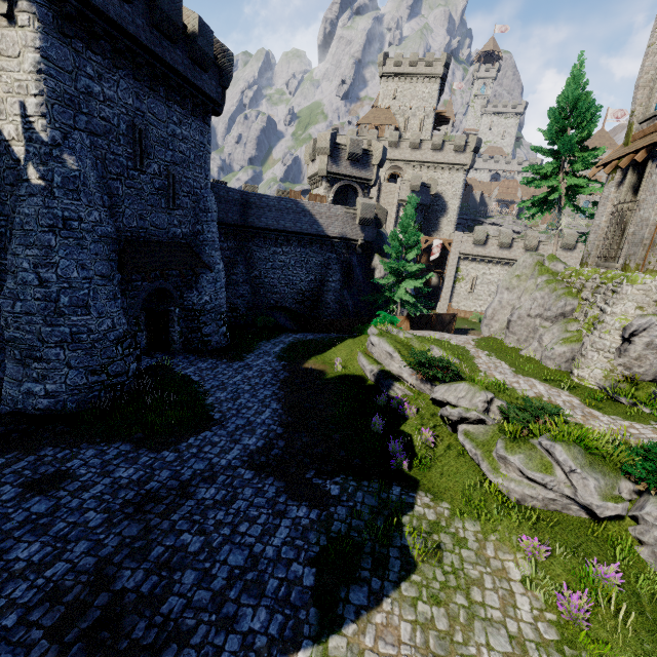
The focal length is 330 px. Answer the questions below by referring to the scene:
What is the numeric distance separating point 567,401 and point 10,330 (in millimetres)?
21359

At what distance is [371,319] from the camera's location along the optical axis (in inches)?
1063

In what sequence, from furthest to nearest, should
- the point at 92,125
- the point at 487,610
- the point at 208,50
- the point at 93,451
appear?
the point at 208,50 → the point at 92,125 → the point at 93,451 → the point at 487,610

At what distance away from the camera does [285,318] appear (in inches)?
1120

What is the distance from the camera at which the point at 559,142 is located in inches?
852

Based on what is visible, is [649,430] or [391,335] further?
[391,335]

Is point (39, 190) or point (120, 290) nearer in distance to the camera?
point (39, 190)

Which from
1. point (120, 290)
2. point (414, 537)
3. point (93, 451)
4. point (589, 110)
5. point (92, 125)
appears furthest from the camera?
point (589, 110)

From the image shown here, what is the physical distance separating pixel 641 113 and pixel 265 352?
24.0 meters

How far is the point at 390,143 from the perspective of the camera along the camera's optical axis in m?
46.7

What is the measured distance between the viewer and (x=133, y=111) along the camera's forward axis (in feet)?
46.2

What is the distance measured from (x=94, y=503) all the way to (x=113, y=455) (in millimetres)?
2100

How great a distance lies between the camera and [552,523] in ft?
27.8

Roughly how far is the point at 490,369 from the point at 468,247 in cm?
3102

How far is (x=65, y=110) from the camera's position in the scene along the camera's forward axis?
11398mm

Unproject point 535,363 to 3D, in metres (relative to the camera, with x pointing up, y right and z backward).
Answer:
(-1.85, 10.81, -17.17)

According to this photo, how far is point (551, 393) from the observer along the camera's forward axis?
43.8 ft

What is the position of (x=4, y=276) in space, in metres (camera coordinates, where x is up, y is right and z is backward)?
(2.02, -12.63, -12.81)

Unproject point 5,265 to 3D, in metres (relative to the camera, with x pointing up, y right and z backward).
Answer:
(2.43, -12.45, -12.66)

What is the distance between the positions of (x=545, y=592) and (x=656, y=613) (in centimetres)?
198

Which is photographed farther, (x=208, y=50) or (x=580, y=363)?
(x=208, y=50)

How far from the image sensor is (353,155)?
3102cm

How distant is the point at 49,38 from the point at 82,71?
118 centimetres
